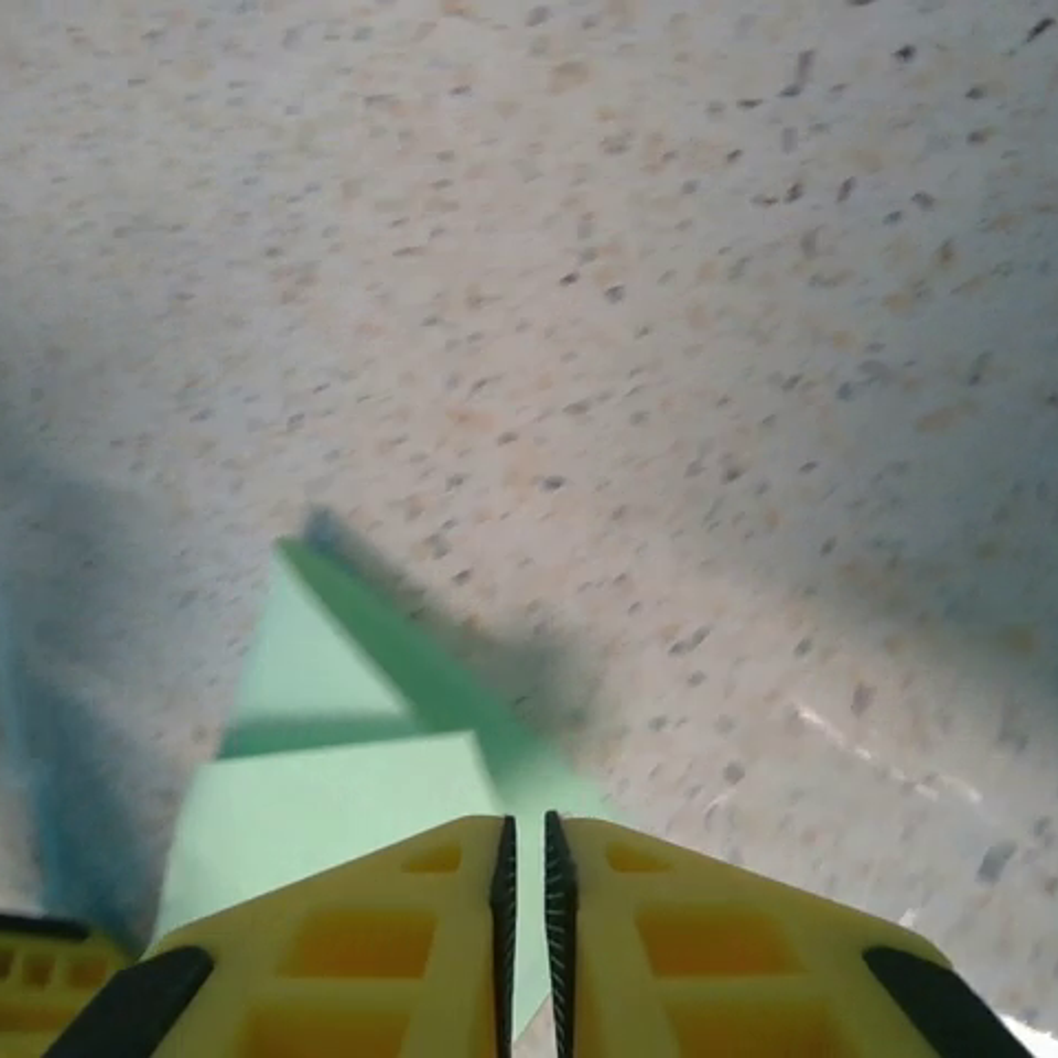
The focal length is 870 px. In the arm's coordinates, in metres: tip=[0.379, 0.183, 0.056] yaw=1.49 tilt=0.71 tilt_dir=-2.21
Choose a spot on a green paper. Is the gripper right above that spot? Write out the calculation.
Green paper: pixel (362, 743)
Spot straight below the gripper: (710, 739)
Error right in the picture: about -0.064 m
Error up in the picture: about -0.011 m
Picture right, in the arm's axes = (cos(yaw), sin(yaw)) = (cos(1.49), sin(1.49)) = (0.081, 0.997)
Picture up, in the arm's axes = (-sin(yaw), cos(yaw)) = (-0.997, 0.081)
Move = error right * picture right + error up * picture up = -0.064 * (0.081, 0.997) + (-0.011) * (-0.997, 0.081) = (0.006, -0.065) m
Goal = tip + move = (0.379, 0.183) + (0.006, -0.065) = (0.385, 0.118) m
Length of the move = sqrt(0.006^2 + (-0.065)^2) = 0.065 m
Lined up (within 0.02 m)? 0.065 >= 0.02, so no
